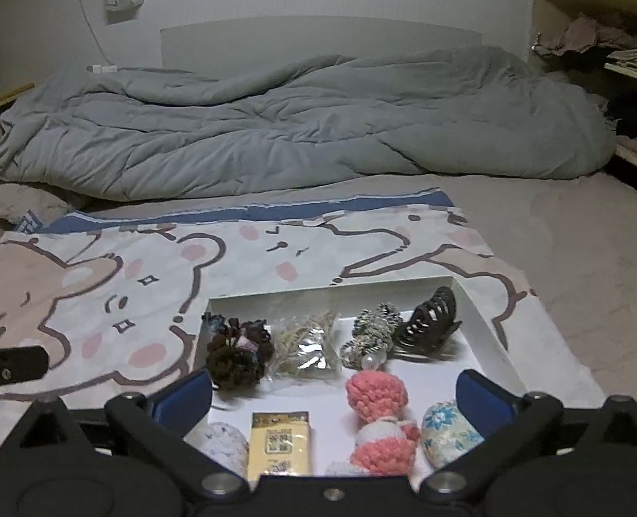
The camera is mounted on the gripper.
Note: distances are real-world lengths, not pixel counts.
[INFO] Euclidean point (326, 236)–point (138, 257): 32.7 centimetres
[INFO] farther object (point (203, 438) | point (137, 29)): point (137, 29)
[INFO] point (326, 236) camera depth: 65.0 centimetres
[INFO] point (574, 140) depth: 89.2 centimetres
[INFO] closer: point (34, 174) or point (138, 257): point (138, 257)
